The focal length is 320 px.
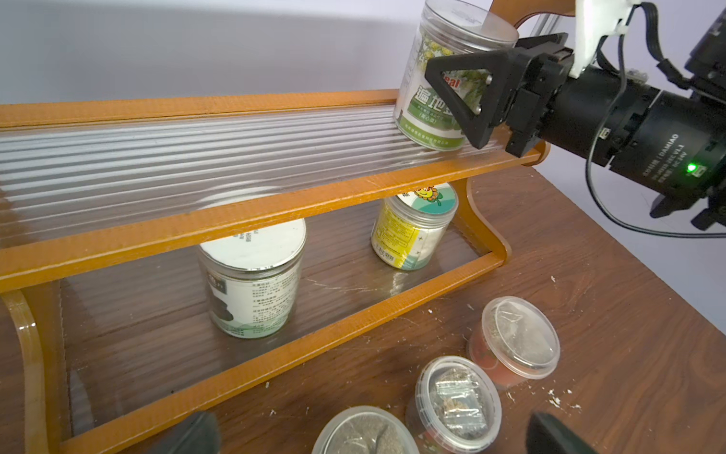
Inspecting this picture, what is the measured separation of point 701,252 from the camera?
1.674 feet

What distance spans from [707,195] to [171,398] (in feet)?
1.328

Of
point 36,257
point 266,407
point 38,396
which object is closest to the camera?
point 36,257

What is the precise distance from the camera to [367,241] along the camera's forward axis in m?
0.421

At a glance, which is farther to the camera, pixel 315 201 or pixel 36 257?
pixel 315 201

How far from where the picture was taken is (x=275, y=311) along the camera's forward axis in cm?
28.6

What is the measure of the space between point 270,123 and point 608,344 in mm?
476

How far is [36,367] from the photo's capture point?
221 millimetres

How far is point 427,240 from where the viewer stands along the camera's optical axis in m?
0.362

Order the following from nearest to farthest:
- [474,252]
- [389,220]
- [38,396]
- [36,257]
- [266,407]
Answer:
[36,257] < [38,396] < [266,407] < [389,220] < [474,252]

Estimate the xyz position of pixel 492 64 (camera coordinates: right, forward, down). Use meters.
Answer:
(0.091, 0.227, -0.107)

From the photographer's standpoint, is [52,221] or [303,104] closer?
[52,221]

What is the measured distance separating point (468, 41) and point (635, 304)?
456 millimetres

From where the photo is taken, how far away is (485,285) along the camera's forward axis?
42.8 cm

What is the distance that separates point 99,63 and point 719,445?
2.682 feet

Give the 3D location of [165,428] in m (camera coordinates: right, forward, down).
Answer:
(-0.150, 0.245, 0.143)

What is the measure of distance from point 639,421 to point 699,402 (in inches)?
4.36

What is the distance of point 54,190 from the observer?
0.189 m

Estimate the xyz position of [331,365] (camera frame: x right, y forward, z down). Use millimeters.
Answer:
(-30, 315, 127)

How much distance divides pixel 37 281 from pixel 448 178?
0.274m

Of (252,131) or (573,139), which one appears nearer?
(573,139)

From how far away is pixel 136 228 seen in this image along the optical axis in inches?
7.02

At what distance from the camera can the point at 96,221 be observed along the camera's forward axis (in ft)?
0.595
